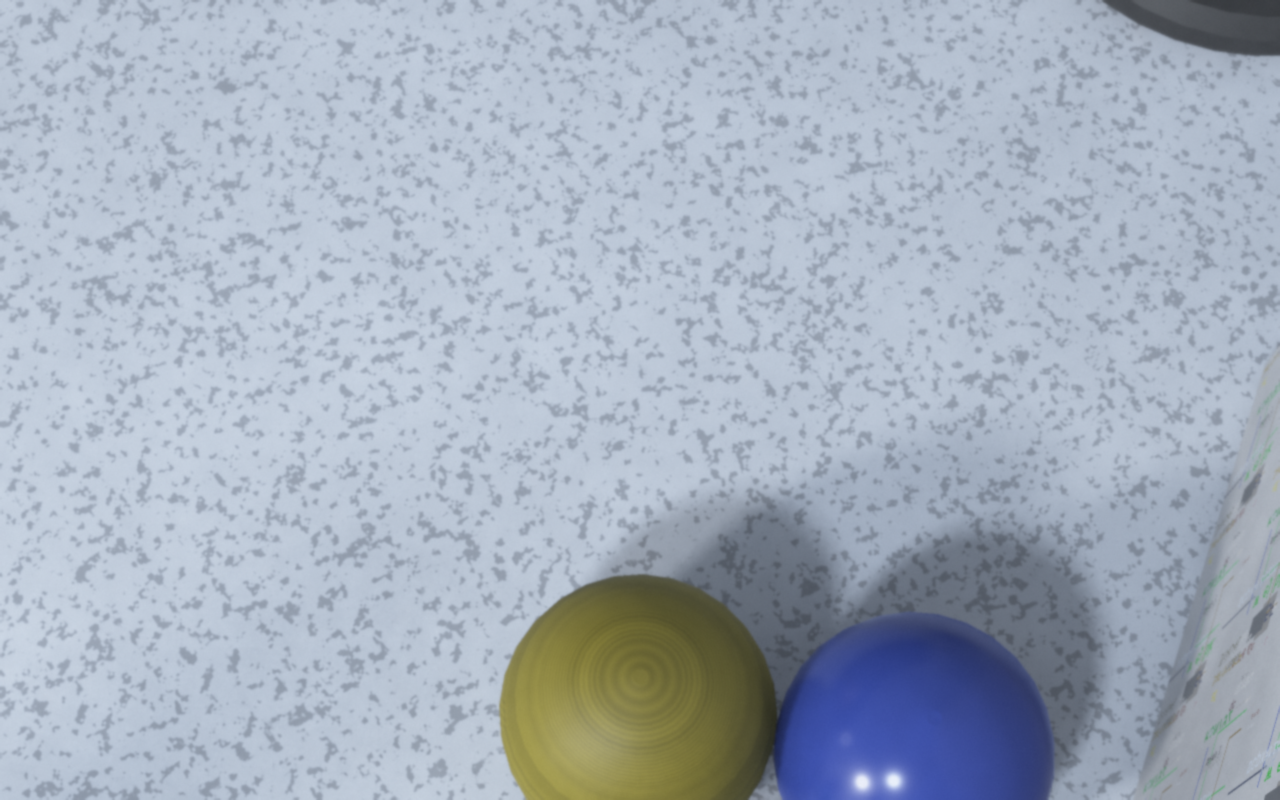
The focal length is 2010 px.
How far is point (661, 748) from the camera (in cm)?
45.2
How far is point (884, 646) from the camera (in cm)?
46.5
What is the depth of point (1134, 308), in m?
0.566
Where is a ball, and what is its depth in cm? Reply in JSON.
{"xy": [913, 717], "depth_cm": 45.2}
